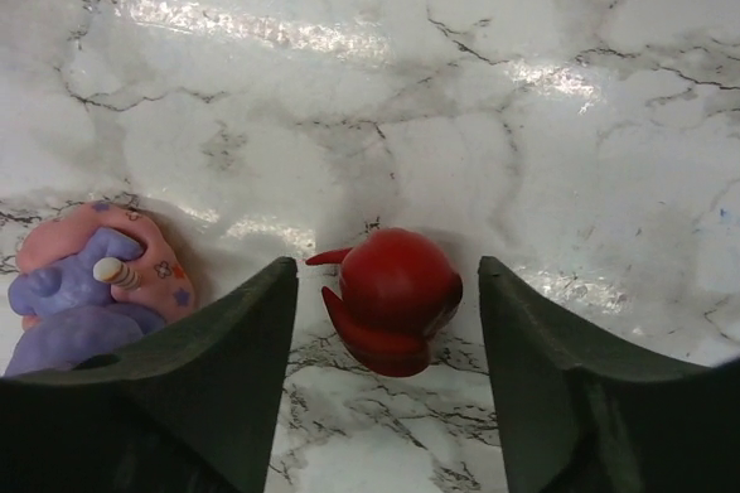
The small red toy at pixel (395, 303) sits 1.6 cm from the gripper's fingertips.
